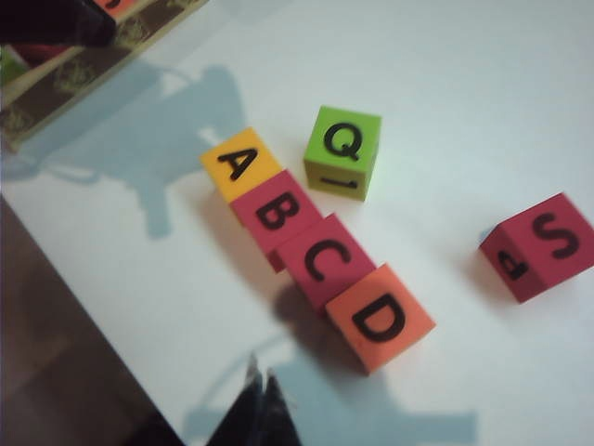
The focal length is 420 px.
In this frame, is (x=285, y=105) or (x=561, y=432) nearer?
(x=561, y=432)

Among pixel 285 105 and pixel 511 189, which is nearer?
pixel 511 189

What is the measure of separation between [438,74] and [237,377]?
0.32 m

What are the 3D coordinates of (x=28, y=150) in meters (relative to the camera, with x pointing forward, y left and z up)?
(0.413, 0.267, 0.070)

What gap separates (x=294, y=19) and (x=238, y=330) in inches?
12.48

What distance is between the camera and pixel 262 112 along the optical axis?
15.67 inches

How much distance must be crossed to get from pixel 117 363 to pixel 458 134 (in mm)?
1030

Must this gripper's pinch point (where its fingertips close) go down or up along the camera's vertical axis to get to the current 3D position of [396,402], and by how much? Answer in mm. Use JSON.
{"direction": "down", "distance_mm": 87}

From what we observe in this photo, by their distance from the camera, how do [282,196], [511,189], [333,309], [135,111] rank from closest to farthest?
[333,309]
[282,196]
[511,189]
[135,111]

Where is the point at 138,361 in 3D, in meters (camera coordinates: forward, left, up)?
(0.323, 0.124, -0.107)

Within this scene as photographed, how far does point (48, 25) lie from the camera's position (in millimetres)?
168

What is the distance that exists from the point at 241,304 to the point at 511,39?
0.34 m

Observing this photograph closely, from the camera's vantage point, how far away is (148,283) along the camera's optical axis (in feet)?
1.13

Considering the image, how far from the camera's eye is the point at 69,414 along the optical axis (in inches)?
41.26

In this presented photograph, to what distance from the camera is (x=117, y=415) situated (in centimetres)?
103.6

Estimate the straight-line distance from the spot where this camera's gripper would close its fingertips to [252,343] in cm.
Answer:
23.0

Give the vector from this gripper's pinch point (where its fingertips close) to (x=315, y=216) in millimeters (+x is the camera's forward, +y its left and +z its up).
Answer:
(201, -18, 41)

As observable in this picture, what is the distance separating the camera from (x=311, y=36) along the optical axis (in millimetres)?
427

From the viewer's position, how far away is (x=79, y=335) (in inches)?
43.91

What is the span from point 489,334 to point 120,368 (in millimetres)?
1015

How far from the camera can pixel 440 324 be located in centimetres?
30.8

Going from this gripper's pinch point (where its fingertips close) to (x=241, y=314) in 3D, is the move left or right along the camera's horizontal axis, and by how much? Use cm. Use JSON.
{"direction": "left", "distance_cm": 3.8}

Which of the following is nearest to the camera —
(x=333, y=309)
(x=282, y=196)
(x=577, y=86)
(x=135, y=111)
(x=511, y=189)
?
(x=333, y=309)

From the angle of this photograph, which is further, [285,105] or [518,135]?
[285,105]

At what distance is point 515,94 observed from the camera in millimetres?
374

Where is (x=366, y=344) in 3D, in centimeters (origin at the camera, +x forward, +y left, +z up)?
(26.0, -3.9, -7.5)

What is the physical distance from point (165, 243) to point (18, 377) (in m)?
1.04
